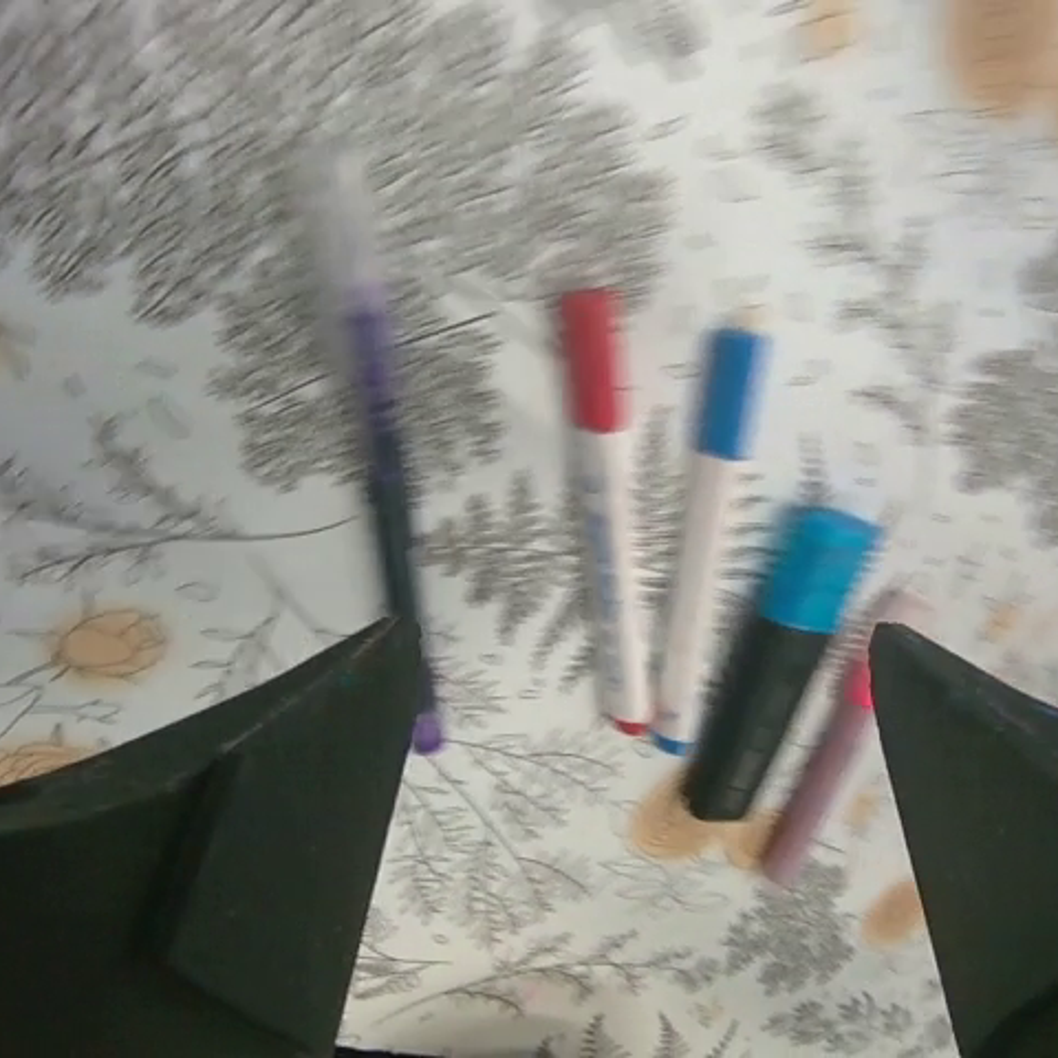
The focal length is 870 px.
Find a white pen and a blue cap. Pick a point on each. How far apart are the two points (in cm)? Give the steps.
White pen: pixel (691, 607), depth ≈ 23.4 cm
Blue cap: pixel (728, 395), depth ≈ 21.2 cm
Gap across the image ≈ 5.4 cm
Depth gap = 23.4 − 21.2 = 2.2 cm
Distance = √(gap across the image² + depth gap²) = √(5.4² + 2.2²) = 5.8 cm
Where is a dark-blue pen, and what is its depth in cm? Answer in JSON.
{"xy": [384, 508], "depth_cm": 19.4}
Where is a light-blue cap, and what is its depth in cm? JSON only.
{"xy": [821, 565], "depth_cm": 24.0}
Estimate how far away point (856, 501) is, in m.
0.255
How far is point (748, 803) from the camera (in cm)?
27.4
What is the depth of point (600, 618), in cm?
23.1
